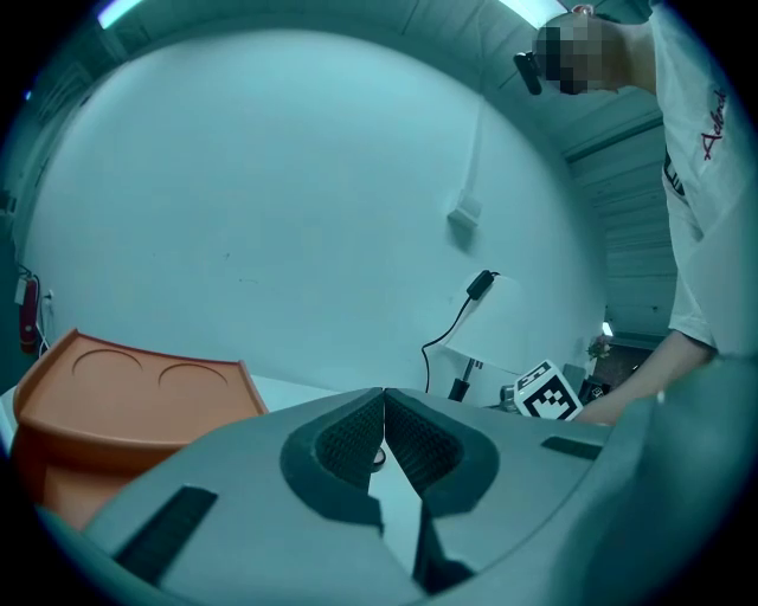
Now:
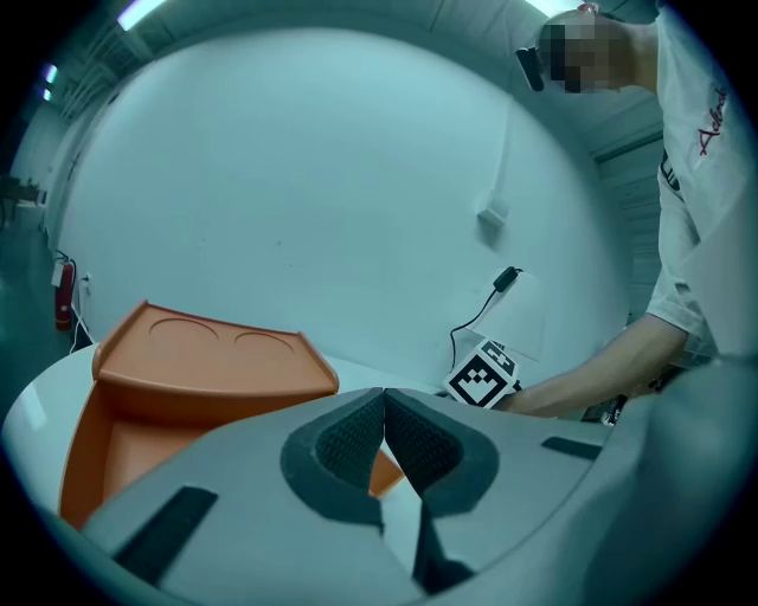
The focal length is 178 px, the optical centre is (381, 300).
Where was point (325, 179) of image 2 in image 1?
[278, 183]
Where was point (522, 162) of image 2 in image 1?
[493, 162]
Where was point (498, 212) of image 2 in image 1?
[469, 212]
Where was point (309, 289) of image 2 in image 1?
[262, 306]
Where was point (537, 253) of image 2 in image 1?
[512, 254]
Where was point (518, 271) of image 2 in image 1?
[494, 275]
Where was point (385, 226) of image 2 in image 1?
[344, 232]
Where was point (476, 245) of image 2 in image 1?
[447, 248]
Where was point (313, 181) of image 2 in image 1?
[266, 186]
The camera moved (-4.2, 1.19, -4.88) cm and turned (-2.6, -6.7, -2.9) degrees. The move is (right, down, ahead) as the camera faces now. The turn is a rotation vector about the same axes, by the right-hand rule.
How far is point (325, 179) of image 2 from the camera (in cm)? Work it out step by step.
In image 1: (278, 183)
Lens distortion: too large to triangulate
Estimated depth ≈ 42.4 cm
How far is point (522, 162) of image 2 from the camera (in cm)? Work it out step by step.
In image 1: (493, 162)
Lens distortion: too large to triangulate
Estimated depth ≈ 51.4 cm
